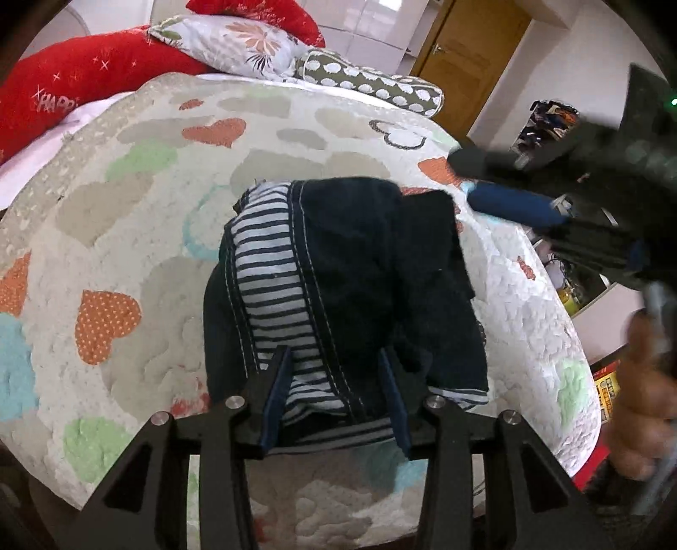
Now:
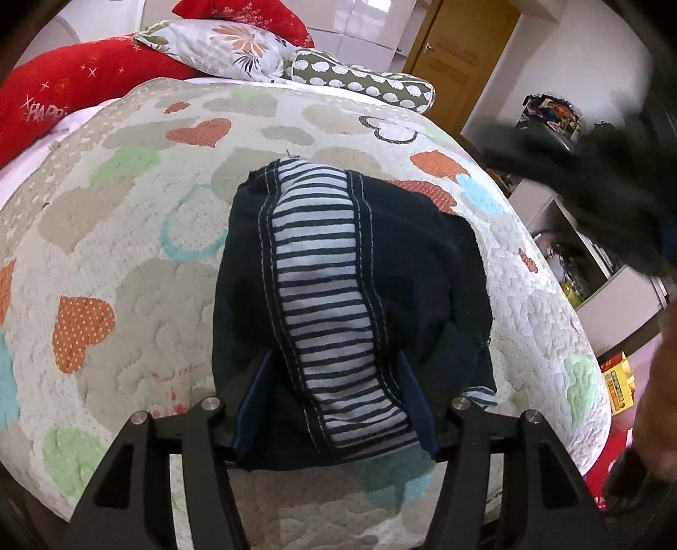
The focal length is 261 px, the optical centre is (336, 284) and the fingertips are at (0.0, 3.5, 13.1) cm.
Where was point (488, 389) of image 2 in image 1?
[478, 391]
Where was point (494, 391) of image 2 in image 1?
[485, 391]
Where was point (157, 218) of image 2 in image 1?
[178, 217]
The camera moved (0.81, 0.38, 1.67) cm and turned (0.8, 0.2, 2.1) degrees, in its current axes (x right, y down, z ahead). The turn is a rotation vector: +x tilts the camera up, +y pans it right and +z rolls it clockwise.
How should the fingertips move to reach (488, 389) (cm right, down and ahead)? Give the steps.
Same point in image 1: (478, 391)
Lens distortion: too large to triangulate
Estimated depth ≈ 11.9 cm
Right of the camera ≈ 8.5 cm
Down from the camera ≈ 5.9 cm
From the fingertips = (right, down, depth) - fingertips = (8.5, 5.9, 11.9) - (0.0, 3.5, 13.1) = (8.5, 2.4, -1.2) cm
If I closed now, would that point be between the fingertips? no
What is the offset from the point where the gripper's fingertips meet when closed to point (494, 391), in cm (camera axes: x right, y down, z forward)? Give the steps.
Same point in image 1: (485, 391)
Lens distortion: too large to triangulate
Estimated depth ≈ 12.2 cm
Right of the camera ≈ 9.2 cm
Down from the camera ≈ 6.2 cm
From the fingertips = (right, down, depth) - fingertips = (9.2, 6.2, 12.2) - (0.0, 3.5, 13.1) = (9.2, 2.7, -0.9) cm
If I closed now, would that point be between the fingertips? no
